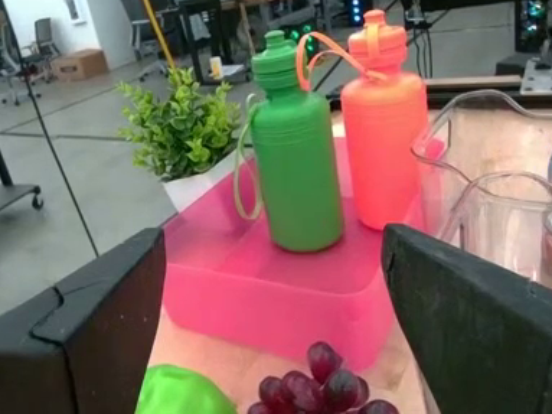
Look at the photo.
**Question:** Would pushing the small leafy plant at (182, 131) to the right, as seen from the camera, move it toward the orange bottle at (384, 101)?
**Answer:** yes

**Question:** Between the claim that the orange bottle at (384, 101) is further left than the small leafy plant at (182, 131) and the claim that the small leafy plant at (182, 131) is further left than the orange bottle at (384, 101), which is correct, the second claim or the first claim?
**Answer:** the second claim

